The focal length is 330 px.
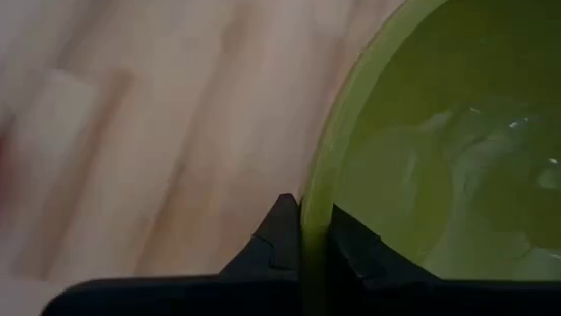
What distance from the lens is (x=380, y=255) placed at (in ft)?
0.22

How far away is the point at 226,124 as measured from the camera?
1.158 feet

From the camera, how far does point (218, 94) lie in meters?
0.35

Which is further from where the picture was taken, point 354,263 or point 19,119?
point 19,119

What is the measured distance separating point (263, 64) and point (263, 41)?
0.097 ft

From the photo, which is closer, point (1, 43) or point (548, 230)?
point (548, 230)

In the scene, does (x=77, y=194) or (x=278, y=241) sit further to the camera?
(x=77, y=194)

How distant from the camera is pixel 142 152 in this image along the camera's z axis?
1.043 ft

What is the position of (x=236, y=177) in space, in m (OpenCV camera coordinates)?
(-0.046, 0.021, 0.347)

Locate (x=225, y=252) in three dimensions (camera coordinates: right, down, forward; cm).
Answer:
(-5.5, 9.4, 33.0)

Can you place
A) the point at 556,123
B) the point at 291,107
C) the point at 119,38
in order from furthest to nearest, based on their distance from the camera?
the point at 291,107
the point at 119,38
the point at 556,123

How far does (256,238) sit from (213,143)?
0.913 feet

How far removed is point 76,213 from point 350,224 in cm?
28.8

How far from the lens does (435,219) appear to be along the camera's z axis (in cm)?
15.4

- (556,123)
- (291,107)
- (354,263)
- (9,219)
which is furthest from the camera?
(291,107)

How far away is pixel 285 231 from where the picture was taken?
0.08 meters

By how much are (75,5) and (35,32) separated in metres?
0.04

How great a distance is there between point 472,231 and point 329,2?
0.36 metres

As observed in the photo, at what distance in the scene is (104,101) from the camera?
0.31 m

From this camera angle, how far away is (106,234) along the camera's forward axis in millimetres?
296

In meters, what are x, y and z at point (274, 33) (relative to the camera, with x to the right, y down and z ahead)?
(-0.007, -0.149, 0.393)

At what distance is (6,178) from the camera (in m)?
0.28
